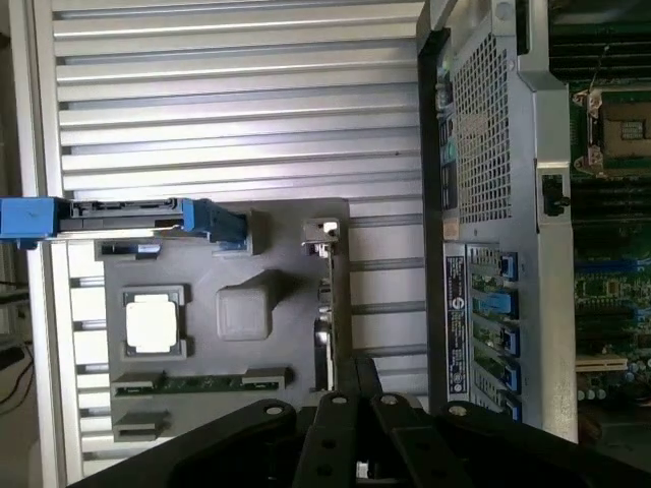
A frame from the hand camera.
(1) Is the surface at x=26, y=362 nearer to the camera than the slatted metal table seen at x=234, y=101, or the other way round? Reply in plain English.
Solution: The slatted metal table seen at x=234, y=101, I think.
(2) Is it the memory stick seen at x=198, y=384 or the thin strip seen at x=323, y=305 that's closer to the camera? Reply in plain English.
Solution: The thin strip is nearer the lens.
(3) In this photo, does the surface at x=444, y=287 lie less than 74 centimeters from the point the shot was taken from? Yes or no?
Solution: Yes
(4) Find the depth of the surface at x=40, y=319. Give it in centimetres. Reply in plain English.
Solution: Depth: 35.7 centimeters.
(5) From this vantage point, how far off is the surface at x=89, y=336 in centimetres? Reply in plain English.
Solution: Around 36.0 centimeters.
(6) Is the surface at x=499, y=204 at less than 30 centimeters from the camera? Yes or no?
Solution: Yes
